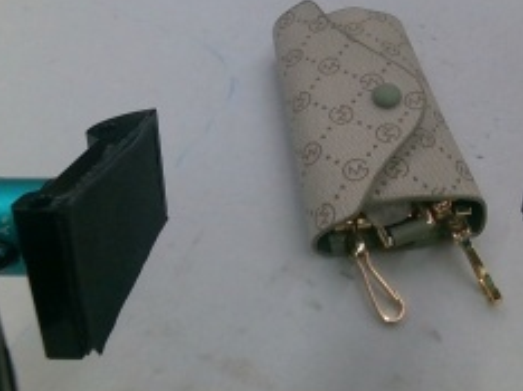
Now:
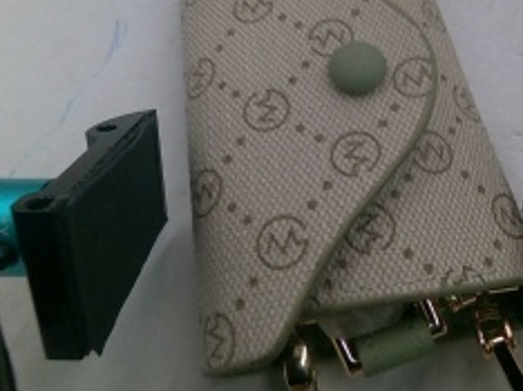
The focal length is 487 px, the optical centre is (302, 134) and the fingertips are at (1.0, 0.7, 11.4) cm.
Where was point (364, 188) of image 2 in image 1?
[392, 147]
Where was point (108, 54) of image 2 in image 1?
[228, 95]
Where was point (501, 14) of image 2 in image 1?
[461, 83]
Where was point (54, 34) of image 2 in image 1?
[195, 83]
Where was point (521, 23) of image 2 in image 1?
[473, 88]
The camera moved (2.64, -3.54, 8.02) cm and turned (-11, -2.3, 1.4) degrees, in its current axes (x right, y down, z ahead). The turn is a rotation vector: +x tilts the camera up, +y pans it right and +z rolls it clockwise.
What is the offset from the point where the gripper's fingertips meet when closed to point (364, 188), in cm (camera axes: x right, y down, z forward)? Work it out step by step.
Match in image 1: (392, 147)
Lens distortion: small
Without the rotation = (392, 147) rotated by (11, 2.3, -1.4) degrees = (413, 50)
Shift in y = 50 − 188 = -138 px
Pixels from centre = 50 − 134 = -84 px
Depth = (focal length × move down − pixels from centre × move ahead) / shift = (487 × (-3.54) − (-84) × 8.02) / (-138) = (-1723.98 − (-673.68)) / (-138) = -1050.3 / (-138) = 7.6 cm
Right of the camera = (x − centre x) × depth / focal length = (364 − 302) × 7.6 / 487 = 1.0 cm
Down from the camera = (y − centre y) × depth / focal length = (188 − 134) × 7.6 / 487 = 0.8 cm
Offset = (right, down, depth) − fingertips = (1.0, 0.8, 7.6) − (1.0, 0.7, 11.4) = (0.0, 0.1, -3.8) cm
Between the fingers? maybe
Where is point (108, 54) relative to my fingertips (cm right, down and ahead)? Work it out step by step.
Match in image 1: (228, 95)
Lens distortion: small
Without the rotation = (228, 95) rotated by (11, 2.3, -1.4) degrees = (244, 0)
Shift in x = 244 − 108 = 136 px
Pixels from centre = 244 − 302 = -58 px
Depth = (focal length × move right − pixels from centre × move ahead) / shift = (487 × 2.64 − (-58) × 8.02) / 136 = (1285.68 − (-465.16)) / 136 = 1750.84 / 136 = 12.9 cm
Right of the camera = (x − centre x) × depth / focal length = (108 − 302) × 12.9 / 487 = -5.1 cm
Down from the camera = (y − centre y) × depth / focal length = (54 − 134) × 12.9 / 487 = -2.1 cm
Offset = (right, down, depth) − fingertips = (-5.1, -2.1, 12.9) − (1.0, 0.7, 11.4) = (-6.1, -2.8, 1.5) cm
Between the fingers? no
